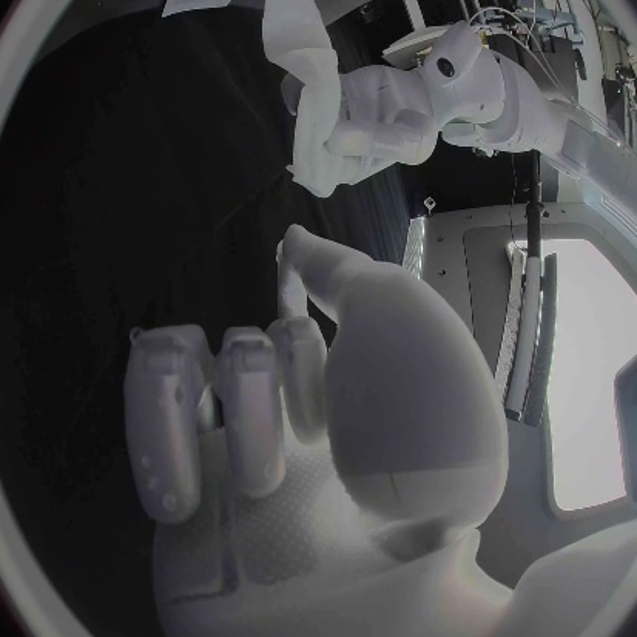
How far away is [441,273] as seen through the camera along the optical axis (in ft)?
6.228

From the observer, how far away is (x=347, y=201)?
113.2 cm

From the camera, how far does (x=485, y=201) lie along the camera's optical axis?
1.973 metres

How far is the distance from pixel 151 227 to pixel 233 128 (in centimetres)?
37.1

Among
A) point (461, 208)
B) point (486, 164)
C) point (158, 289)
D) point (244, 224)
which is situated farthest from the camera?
point (461, 208)

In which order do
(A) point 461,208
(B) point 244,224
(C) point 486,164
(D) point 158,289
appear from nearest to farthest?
(D) point 158,289, (B) point 244,224, (C) point 486,164, (A) point 461,208

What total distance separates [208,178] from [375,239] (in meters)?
1.274

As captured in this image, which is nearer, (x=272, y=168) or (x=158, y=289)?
(x=158, y=289)

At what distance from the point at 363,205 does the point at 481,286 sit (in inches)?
50.96

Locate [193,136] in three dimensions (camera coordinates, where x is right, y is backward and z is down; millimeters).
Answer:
(-354, -430, -397)

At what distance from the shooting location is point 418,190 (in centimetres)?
241.3

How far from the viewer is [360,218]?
49.96 inches

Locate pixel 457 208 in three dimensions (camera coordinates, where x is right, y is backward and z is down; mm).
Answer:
(1893, -2287, -1198)

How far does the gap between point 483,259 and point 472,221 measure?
2.166ft

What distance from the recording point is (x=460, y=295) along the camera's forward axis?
5.382 feet

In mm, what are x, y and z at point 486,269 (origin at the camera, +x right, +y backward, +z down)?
(1645, -1598, -377)

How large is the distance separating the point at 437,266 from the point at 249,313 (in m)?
2.075

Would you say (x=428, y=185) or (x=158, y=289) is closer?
(x=158, y=289)

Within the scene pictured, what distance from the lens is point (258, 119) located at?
603 millimetres

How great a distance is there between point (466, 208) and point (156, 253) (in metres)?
3.169

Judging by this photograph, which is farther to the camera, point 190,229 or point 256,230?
point 256,230

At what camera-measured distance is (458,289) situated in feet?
5.518

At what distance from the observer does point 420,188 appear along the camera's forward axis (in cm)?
238.5
